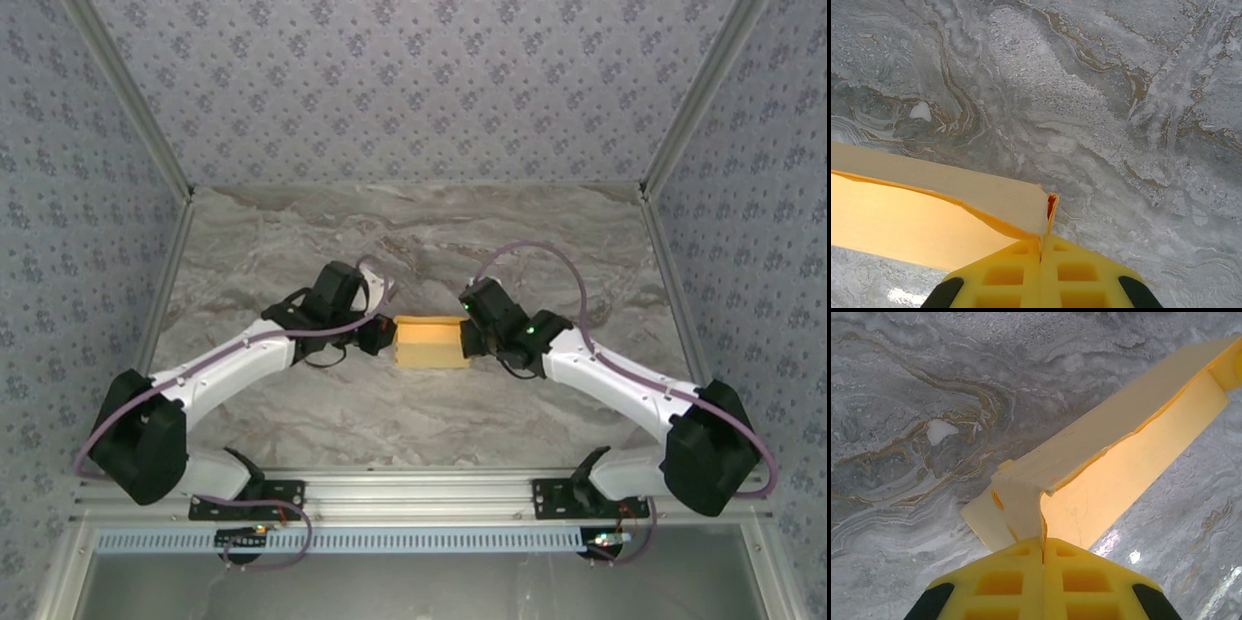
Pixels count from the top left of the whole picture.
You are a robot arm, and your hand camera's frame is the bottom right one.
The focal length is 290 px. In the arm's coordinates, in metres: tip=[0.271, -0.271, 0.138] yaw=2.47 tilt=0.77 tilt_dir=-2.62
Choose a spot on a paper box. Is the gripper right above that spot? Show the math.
Paper box: pixel (1122, 461)
Going straight down, the gripper lands at: (986, 537)
Offset right in the image ≈ 0.046 m
Offset up in the image ≈ 0.037 m
Image right, in the arm's axes = (cos(yaw), sin(yaw)) = (cos(2.47), sin(2.47)) = (-0.783, 0.622)
Image up, in the arm's axes = (-sin(yaw), cos(yaw)) = (-0.622, -0.783)
Move = offset right × image right + offset up × image up = 0.046 × (-0.783, 0.622) + 0.037 × (-0.622, -0.783) = (-0.059, 0.000) m
New position = tip + move = (0.271, -0.271) + (-0.059, 0.000) = (0.212, -0.271) m
Distance to move = √((-0.059)² + 0.000²) = 0.059 m
Lined up (within 0.02 m)? 0.059 ≥ 0.02, so no
